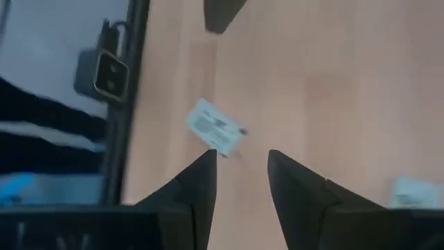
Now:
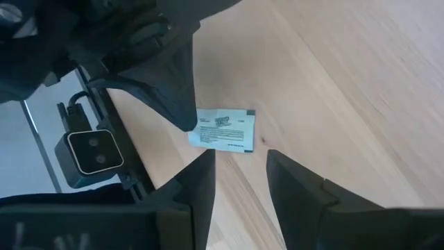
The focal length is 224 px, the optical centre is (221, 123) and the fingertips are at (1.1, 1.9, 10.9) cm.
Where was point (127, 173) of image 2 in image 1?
[118, 109]
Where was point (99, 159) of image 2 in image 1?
[109, 84]
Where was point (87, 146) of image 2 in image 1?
[108, 69]
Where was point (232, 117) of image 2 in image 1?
[227, 125]
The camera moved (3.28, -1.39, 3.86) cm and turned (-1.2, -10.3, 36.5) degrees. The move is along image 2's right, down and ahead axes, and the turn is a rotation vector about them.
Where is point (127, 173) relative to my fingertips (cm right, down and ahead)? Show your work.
Match in image 1: (118, 109)
Lens distortion: small
Corrected for the turn = (118, 109) rotated by (1.2, 10.3, -36.5) degrees = (171, 154)
Parallax in x = 171 − 127 = 44 px
Pixels from centre = 171 − 221 = -50 px
Depth = (focal length × move right − pixels from centre × move ahead) / parallax = (224 × 3.28 − (-50) × 3.86) / 44 = (734.72 − (-193)) / 44 = 927.72 / 44 = 21.1 cm
Right of the camera = (x − centre x) × depth / focal length = (127 − 221) × 21.1 / 224 = -8.9 cm
Down from the camera = (y − centre y) × depth / focal length = (173 − 123) × 21.1 / 224 = 4.7 cm
From the fingertips = (right, down, depth) − fingertips = (-8.9, 4.7, 21.1) − (1.1, 1.9, 10.9) = (-10.0, 2.8, 10.2) cm
Would closing now pinch that exact spot? no
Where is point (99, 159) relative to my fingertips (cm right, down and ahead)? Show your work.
Match in image 1: (109, 84)
Lens distortion: small
Corrected for the turn = (109, 84) rotated by (1.2, 10.3, -36.5) degrees = (151, 140)
Parallax in x = 151 − 99 = 52 px
Pixels from centre = 151 − 221 = -70 px
Depth = (focal length × move right − pixels from centre × move ahead) / parallax = (224 × 3.28 − (-70) × 3.86) / 52 = (734.72 − (-270.2)) / 52 = 1004.92 / 52 = 19.3 cm
Right of the camera = (x − centre x) × depth / focal length = (99 − 221) × 19.3 / 224 = -10.5 cm
Down from the camera = (y − centre y) × depth / focal length = (159 − 123) × 19.3 / 224 = 3.1 cm
From the fingertips = (right, down, depth) − fingertips = (-10.5, 3.1, 19.3) − (1.1, 1.9, 10.9) = (-11.6, 1.2, 8.4) cm
Would closing now pinch that exact spot? no
